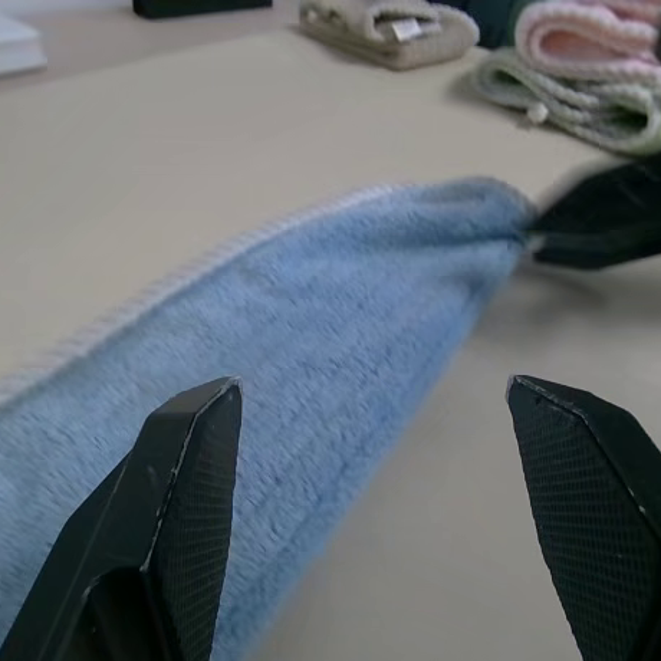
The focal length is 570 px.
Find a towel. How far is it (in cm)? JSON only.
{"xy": [398, 35], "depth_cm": 49.1}
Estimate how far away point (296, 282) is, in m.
0.226
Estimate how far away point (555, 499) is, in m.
0.086
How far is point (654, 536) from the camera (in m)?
0.061
